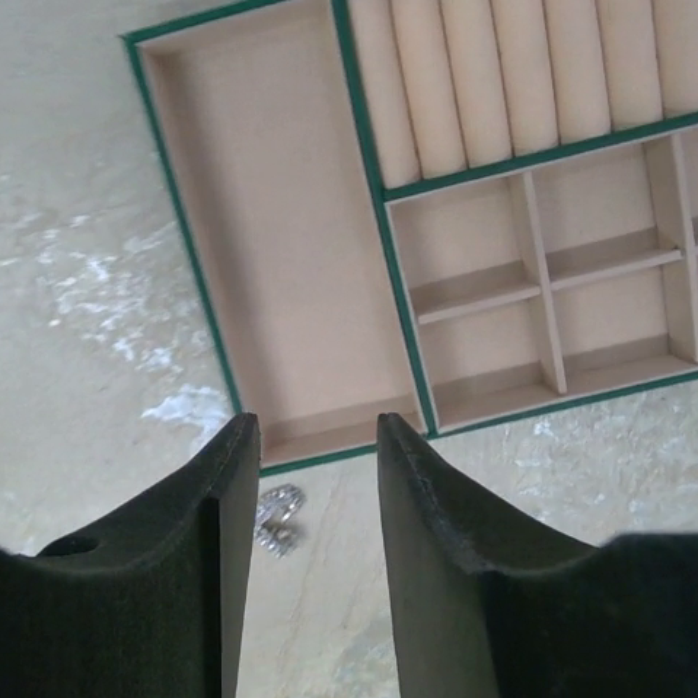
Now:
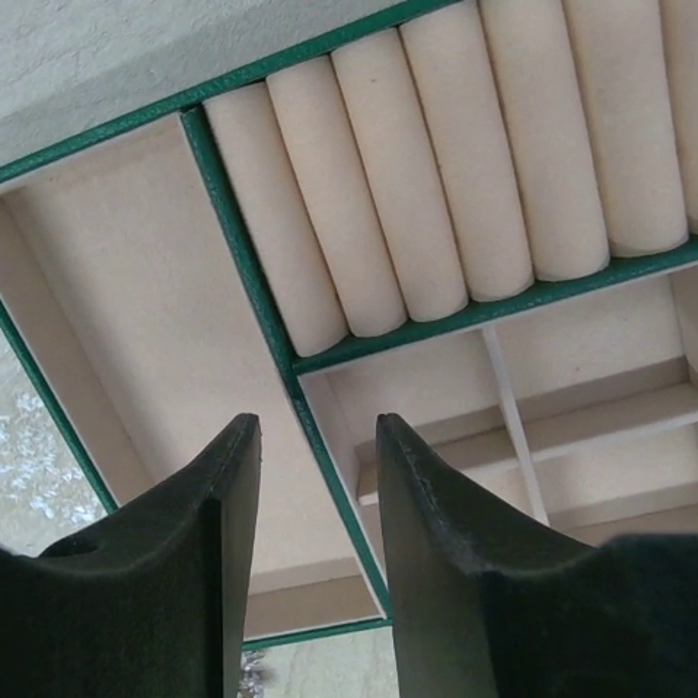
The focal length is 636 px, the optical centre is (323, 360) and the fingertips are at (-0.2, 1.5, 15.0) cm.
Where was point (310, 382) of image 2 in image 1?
[394, 208]
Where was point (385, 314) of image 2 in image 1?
[451, 160]
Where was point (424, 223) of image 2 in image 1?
[486, 91]
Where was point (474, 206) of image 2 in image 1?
[521, 81]
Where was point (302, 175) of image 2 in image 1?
[404, 49]
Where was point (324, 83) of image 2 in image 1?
out of view
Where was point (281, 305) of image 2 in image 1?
[379, 146]
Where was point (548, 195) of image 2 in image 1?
[571, 77]
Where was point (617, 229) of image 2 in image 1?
[616, 106]
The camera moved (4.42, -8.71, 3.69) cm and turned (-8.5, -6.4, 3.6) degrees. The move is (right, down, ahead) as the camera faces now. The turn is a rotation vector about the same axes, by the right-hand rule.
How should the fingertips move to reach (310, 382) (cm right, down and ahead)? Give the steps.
Same point in image 1: (394, 208)
Lens distortion: small
Corrected for the turn = (394, 208) rotated by (8.5, 6.4, -3.6) degrees = (459, 93)
Parallax in y = 93 − 382 = -289 px
Pixels from centre = 93 − 360 = -267 px
Depth = (focal length × move down − pixels from centre × move ahead) ÷ parallax = (636 × (-8.71) − (-267) × 3.69) ÷ (-289) = (-5539.56 − (-985.23)) ÷ (-289) = -4554.33 ÷ (-289) = 15.8 cm
Right of the camera = (x − centre x) × depth ÷ focal length = (310 − 323) × 15.8 ÷ 636 = -0.3 cm
Down from the camera = (y − centre y) × depth ÷ focal length = (382 − 360) × 15.8 ÷ 636 = 0.5 cm
From the fingertips = (right, down, depth) − fingertips = (-0.3, 0.5, 15.8) − (-0.2, 1.5, 15.0) = (-0.1, -1.0, 0.8) cm
Is that point where the fingertips would close? maybe
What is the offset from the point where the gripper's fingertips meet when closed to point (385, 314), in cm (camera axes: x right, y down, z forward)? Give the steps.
Same point in image 1: (451, 160)
Lens distortion: small
Corrected for the turn = (451, 160) rotated by (8.5, 6.4, -3.6) degrees = (520, 32)
Parallax in y = 32 − 314 = -282 px
Pixels from centre = 32 − 360 = -328 px
Depth = (focal length × move down − pixels from centre × move ahead) ÷ parallax = (636 × (-8.71) − (-328) × 3.69) ÷ (-282) = (-5539.56 − (-1210.32)) ÷ (-282) = -4329.24 ÷ (-282) = 15.4 cm
Right of the camera = (x − centre x) × depth ÷ focal length = (385 − 323) × 15.4 ÷ 636 = 1.5 cm
Down from the camera = (y − centre y) × depth ÷ focal length = (314 − 360) × 15.4 ÷ 636 = -1.1 cm
From the fingertips = (right, down, depth) − fingertips = (1.5, -1.1, 15.4) − (-0.2, 1.5, 15.0) = (1.7, -2.6, 0.4) cm
Is that point where the fingertips would close? no
